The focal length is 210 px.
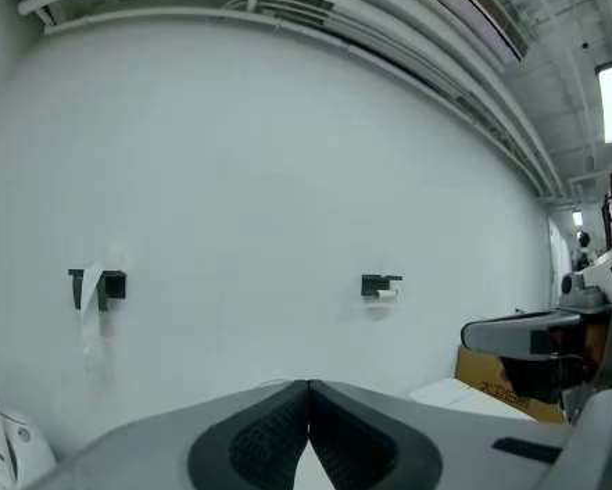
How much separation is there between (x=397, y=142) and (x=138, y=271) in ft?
4.82

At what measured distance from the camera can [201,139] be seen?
791 mm

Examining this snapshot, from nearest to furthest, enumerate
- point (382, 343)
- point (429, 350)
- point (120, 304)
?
1. point (120, 304)
2. point (382, 343)
3. point (429, 350)

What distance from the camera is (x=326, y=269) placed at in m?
0.90

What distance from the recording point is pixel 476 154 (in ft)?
5.23

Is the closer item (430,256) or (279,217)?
(279,217)

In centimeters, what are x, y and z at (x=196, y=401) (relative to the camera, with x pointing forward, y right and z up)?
(61.1, -42.9, -59.1)

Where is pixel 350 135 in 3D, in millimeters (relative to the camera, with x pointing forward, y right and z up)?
(1062, 231, 585)

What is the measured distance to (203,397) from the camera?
62.4 centimetres

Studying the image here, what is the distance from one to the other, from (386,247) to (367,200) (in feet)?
0.84

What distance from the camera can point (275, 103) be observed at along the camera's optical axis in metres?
0.94

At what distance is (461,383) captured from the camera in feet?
2.88

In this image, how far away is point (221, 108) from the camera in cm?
84.1

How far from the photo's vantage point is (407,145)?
4.004 feet

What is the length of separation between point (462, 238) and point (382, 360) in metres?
1.04

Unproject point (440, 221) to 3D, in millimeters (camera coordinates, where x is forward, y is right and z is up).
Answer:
(1226, 859, 173)

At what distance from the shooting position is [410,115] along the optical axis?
1295 millimetres

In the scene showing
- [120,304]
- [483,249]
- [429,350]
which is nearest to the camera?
[120,304]

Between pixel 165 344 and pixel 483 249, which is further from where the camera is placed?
pixel 483 249

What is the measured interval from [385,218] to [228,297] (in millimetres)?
837

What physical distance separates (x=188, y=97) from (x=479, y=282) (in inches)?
84.03

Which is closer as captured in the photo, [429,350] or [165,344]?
[165,344]

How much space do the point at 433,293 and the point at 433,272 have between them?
0.12 metres
